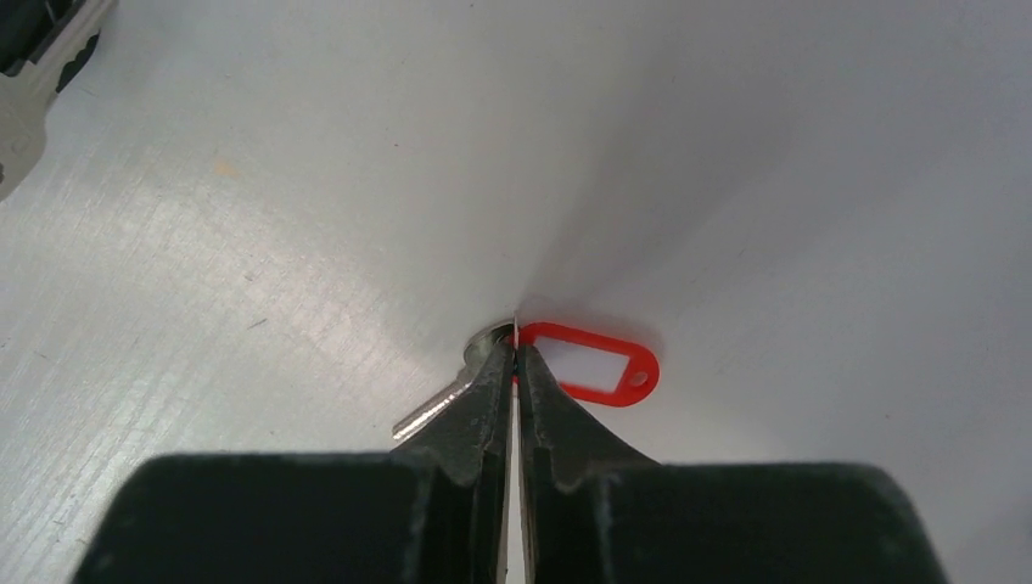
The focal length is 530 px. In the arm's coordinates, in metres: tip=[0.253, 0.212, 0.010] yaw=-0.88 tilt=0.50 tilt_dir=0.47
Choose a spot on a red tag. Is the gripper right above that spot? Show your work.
Red tag: pixel (639, 377)
Going straight down, the gripper lands at: (511, 343)
Offset right in the image ≈ 0.041 m
Offset up in the image ≈ -0.015 m
Image right, in the arm's axes = (cos(yaw), sin(yaw)) = (cos(-0.88), sin(-0.88)) = (0.637, -0.771)
Image up, in the arm's axes = (-sin(yaw), cos(yaw)) = (0.771, 0.637)
Move = offset right · image right + offset up · image up = 0.041 · (0.637, -0.771) + (-0.015) · (0.771, 0.637) = (0.015, -0.041) m
New position = tip + move = (0.253, 0.212) + (0.015, -0.041) = (0.268, 0.171) m
Distance to move = √(0.015² + (-0.041)²) = 0.044 m
Lined up (within 0.02 m)? 0.044 ≥ 0.02, so no
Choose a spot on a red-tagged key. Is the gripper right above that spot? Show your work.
Red-tagged key: pixel (593, 359)
Going straight down, the gripper lands at: (511, 343)
Offset right in the image ≈ 0.026 m
Offset up in the image ≈ -0.007 m
Image right, in the arm's axes = (cos(yaw), sin(yaw)) = (cos(-0.88), sin(-0.88)) = (0.637, -0.771)
Image up, in the arm's axes = (-sin(yaw), cos(yaw)) = (0.771, 0.637)
Move = offset right · image right + offset up · image up = 0.026 · (0.637, -0.771) + (-0.007) · (0.771, 0.637) = (0.011, -0.025) m
New position = tip + move = (0.253, 0.212) + (0.011, -0.025) = (0.264, 0.187) m
Distance to move = √(0.011² + (-0.025)²) = 0.027 m
Lined up (within 0.02 m)? 0.027 ≥ 0.02, so no
